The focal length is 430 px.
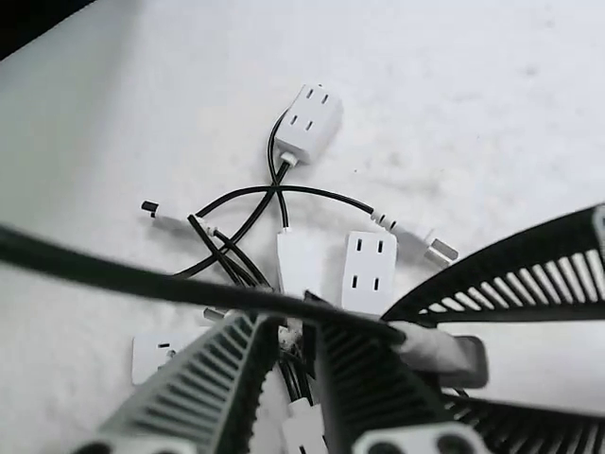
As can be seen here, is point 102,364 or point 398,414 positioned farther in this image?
point 102,364

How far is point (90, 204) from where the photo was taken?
0.32 meters

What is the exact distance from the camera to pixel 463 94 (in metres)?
0.29

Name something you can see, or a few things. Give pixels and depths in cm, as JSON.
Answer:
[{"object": "loose two-prong plug", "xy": [431, 247], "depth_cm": 25.5}, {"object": "plain white block", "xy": [301, 260], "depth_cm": 25.7}, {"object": "cube outlet socket", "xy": [306, 123], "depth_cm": 28.3}, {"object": "white outlet socket", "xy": [369, 272], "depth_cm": 24.9}]

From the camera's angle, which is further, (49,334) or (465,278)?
(49,334)

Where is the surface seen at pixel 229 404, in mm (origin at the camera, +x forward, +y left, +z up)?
(86, 15, -36)

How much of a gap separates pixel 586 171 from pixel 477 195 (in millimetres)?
64

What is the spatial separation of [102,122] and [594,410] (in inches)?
14.77

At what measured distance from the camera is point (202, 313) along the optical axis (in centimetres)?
26.6

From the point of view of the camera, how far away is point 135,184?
1.034 feet

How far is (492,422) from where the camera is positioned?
98 millimetres

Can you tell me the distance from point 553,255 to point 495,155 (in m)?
0.19

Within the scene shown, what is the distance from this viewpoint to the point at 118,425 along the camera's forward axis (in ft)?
0.26

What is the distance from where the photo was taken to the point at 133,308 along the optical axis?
0.28 m

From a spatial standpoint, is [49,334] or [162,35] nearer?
[49,334]

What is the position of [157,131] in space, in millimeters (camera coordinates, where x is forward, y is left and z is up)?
(330, 112, 73)

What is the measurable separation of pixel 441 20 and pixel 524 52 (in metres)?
0.06

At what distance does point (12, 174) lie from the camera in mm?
341
